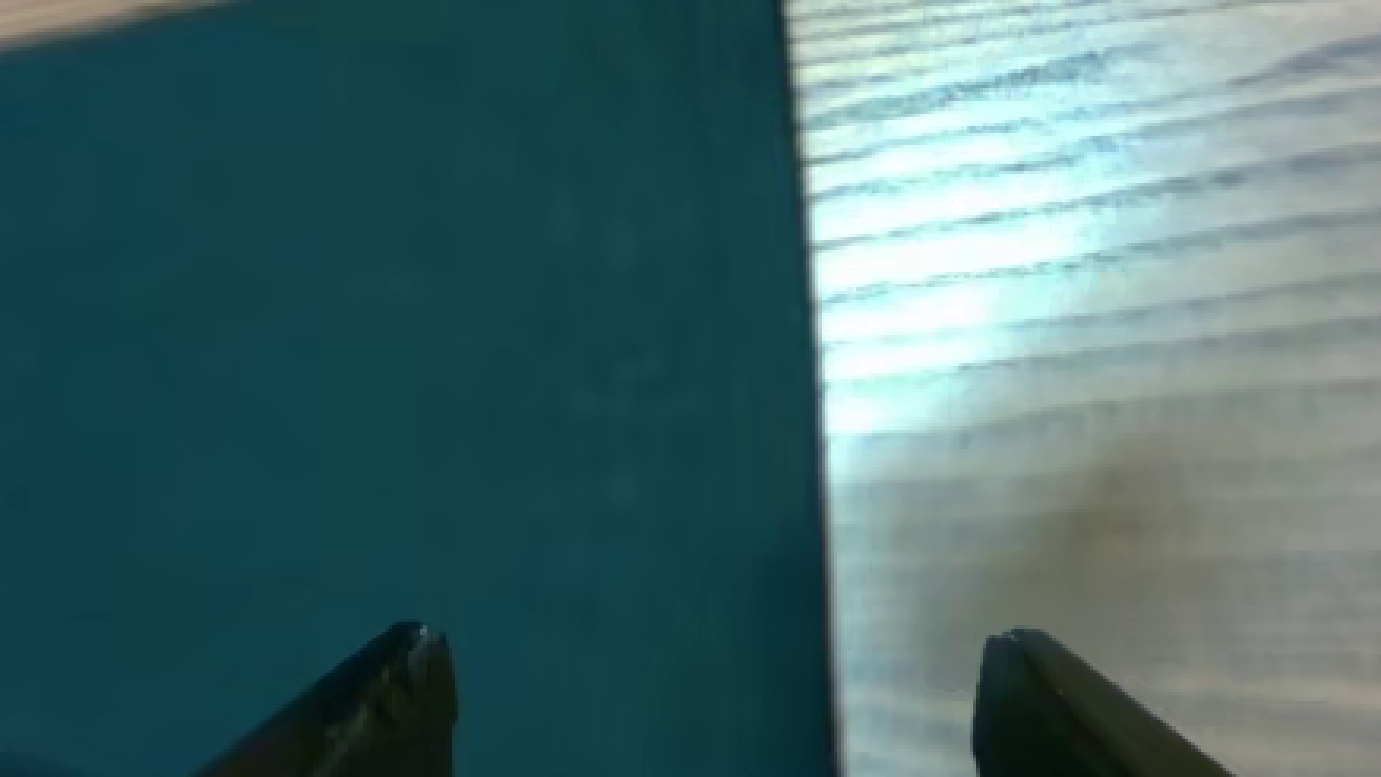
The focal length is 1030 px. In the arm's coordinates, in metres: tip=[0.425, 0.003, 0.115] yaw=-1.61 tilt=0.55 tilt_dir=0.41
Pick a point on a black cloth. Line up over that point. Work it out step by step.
Black cloth: pixel (260, 307)
Spot straight below the gripper: (862, 510)
Error right in the image ≈ -0.147 m
Error up in the image ≈ 0.042 m
Image right, in the arm's axes = (cos(yaw), sin(yaw)) = (cos(-1.61), sin(-1.61)) = (-0.039, -0.999)
Image up, in the arm's axes = (-sin(yaw), cos(yaw)) = (0.999, -0.039)
Move = error right · image right + error up · image up = -0.147 · (-0.039, -0.999) + 0.042 · (0.999, -0.039) = (0.048, 0.145) m
New position = tip + move = (0.425, 0.003) + (0.048, 0.145) = (0.473, 0.148) m
Length of the move = √(0.048² + 0.145²) = 0.153 m
Lined up before the move (within 0.02 m)? 0.153 ≥ 0.02, so no
